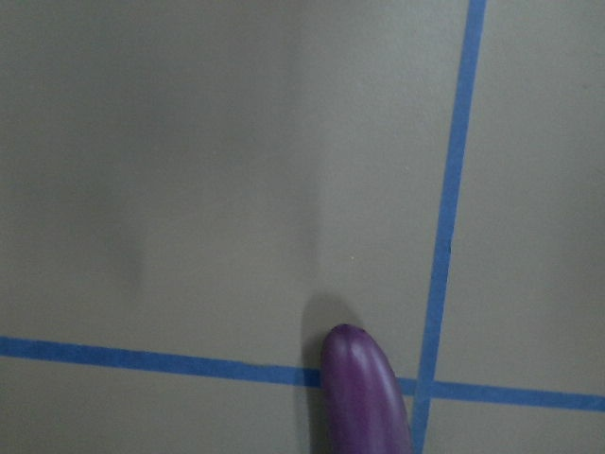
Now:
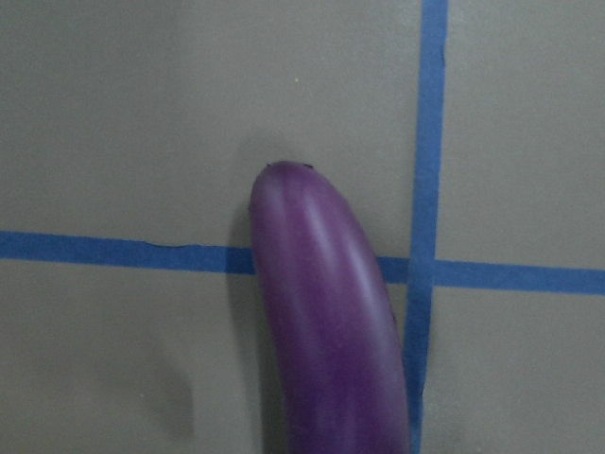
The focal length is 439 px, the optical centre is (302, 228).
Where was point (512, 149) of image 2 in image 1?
[490, 309]
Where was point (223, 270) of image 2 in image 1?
[293, 383]
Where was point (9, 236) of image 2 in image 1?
[148, 355]
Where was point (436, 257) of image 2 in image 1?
[434, 379]
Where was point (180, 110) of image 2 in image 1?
[272, 273]
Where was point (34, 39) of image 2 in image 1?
[175, 220]
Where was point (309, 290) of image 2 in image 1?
[362, 418]
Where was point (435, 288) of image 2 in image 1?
[432, 399]
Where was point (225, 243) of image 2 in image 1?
[295, 365]
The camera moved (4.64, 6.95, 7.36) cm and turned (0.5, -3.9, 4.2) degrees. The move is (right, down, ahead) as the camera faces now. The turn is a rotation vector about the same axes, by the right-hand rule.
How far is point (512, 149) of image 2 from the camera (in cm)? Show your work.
Same point in image 1: (490, 309)
Lens distortion: small
Without the rotation = (490, 309) rotated by (-0.5, 3.9, -4.2) degrees = (533, 300)
Parallax in y = 300 - 149 = 151 px
Pixels from centre = 300 - 228 = 72 px
Depth = (focal length * move down - pixels from centre * move ahead) / parallax = (439 * 6.95 - 72 * 7.36) / 151 = (3051.05 - 529.92) / 151 = 2521.13 / 151 = 16.7 cm
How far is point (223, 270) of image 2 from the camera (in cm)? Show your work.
Same point in image 1: (293, 383)
Lens distortion: small
Without the rotation = (293, 383) rotated by (-0.5, 3.9, -4.2) degrees = (334, 387)
Parallax in y = 387 - 270 = 117 px
Pixels from centre = 387 - 228 = 159 px
Depth = (focal length * move down - pixels from centre * move ahead) / parallax = (439 * 6.95 - 159 * 7.36) / 117 = (3051.05 - 1170.24) / 117 = 1880.81 / 117 = 16.1 cm
